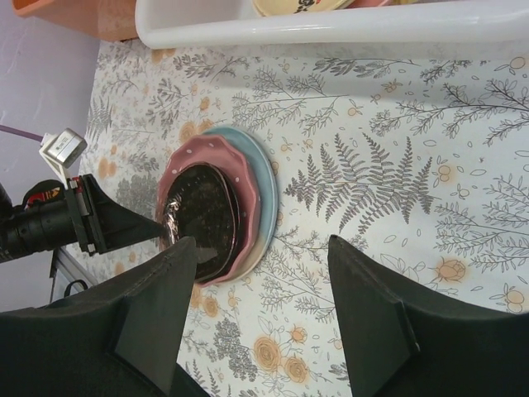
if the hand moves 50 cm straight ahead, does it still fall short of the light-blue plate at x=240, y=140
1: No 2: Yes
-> 1
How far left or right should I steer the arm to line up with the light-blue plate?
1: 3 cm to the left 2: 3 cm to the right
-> 1
